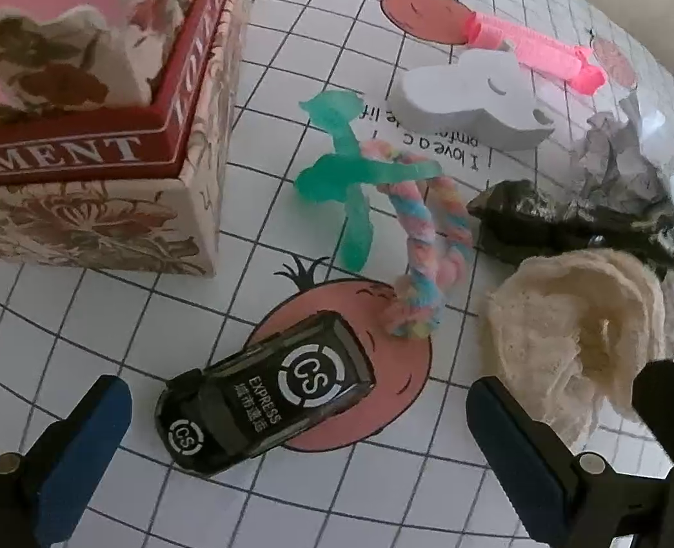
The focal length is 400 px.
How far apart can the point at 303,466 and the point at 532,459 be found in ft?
0.247

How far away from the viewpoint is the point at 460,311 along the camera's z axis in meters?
0.146

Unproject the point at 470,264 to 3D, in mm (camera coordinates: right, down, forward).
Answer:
(54, -4, 153)

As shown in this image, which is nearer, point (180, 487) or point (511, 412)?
point (511, 412)

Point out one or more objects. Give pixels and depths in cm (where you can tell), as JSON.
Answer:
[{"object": "pastel rope", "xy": [422, 235]}, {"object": "pink comb", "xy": [531, 48], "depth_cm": 18.4}, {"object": "green jelly toy", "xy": [344, 184], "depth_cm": 13.0}, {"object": "white foam cloud", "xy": [467, 93], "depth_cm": 15.7}, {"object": "black toy car", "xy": [267, 397], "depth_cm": 9.9}]

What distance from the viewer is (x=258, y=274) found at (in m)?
0.134

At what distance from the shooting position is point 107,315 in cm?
11.8

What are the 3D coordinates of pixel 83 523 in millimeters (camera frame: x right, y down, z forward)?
(-85, 89, 96)

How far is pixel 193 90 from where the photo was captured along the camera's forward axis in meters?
0.068

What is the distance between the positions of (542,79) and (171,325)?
0.245 metres

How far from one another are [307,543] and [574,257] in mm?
135

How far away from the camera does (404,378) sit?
13.5 cm

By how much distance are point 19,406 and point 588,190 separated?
24.9 centimetres

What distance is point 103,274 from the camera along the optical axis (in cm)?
12.2

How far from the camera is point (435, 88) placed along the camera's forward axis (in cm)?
15.5

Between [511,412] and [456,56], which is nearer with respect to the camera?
[511,412]

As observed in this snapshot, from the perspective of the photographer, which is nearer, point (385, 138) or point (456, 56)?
point (385, 138)

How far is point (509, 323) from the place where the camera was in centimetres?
13.1
